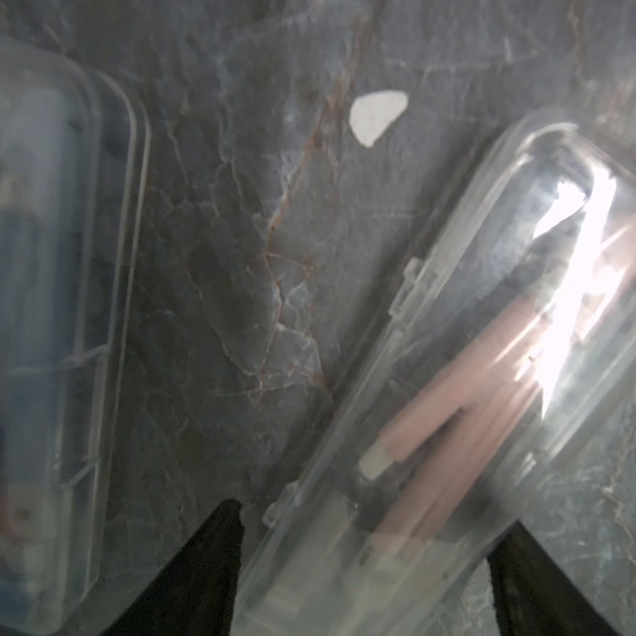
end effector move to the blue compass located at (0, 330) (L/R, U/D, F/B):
left 9.0 centimeters, up 4.5 centimeters, forward 1.4 centimeters
